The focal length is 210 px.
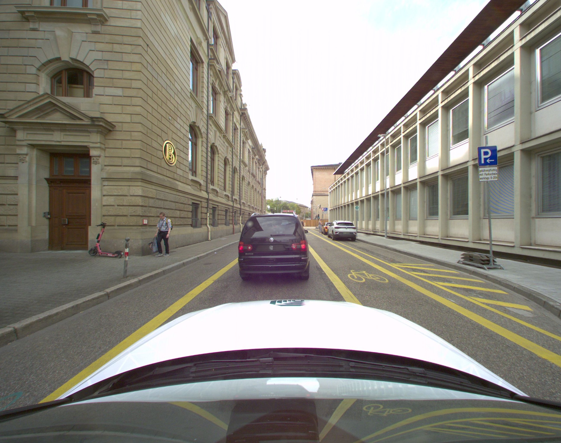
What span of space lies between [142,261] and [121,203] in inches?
105

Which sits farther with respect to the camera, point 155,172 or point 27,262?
point 155,172

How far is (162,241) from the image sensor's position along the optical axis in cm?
845

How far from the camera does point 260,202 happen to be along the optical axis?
46.3 metres

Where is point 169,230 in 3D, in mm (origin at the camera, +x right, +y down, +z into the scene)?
(-4686, 413, 8576)

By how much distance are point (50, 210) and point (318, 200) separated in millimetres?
59485

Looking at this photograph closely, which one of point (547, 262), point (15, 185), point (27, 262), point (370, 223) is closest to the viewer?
point (27, 262)

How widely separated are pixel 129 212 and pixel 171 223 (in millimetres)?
1538

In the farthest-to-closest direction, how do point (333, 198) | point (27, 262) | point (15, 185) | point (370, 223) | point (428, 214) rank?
point (333, 198) → point (370, 223) → point (428, 214) → point (15, 185) → point (27, 262)

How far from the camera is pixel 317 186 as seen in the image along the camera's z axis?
64528mm

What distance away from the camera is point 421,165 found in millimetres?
13465

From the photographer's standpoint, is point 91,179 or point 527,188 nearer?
point 527,188

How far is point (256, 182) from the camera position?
38.9 meters

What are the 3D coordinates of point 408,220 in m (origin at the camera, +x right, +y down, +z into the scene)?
(9.07, 0.04, 15.32)

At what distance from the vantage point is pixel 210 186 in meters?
16.0

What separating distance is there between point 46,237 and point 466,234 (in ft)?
60.8

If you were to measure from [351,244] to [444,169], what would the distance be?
262 inches

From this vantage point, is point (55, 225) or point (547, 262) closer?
point (547, 262)

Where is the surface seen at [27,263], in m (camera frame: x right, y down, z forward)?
(-7.82, 1.30, 6.39)

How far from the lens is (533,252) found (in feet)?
23.4

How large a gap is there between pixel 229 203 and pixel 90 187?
12.4 m

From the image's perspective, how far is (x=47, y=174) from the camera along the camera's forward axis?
8.44 metres

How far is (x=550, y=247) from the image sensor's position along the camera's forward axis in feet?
22.6
